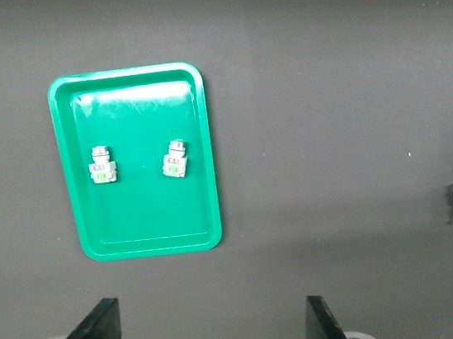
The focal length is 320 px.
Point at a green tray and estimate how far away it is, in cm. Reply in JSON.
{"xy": [146, 214], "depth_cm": 60.6}
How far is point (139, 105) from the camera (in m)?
0.563
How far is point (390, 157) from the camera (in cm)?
58.4
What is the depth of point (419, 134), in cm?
57.6
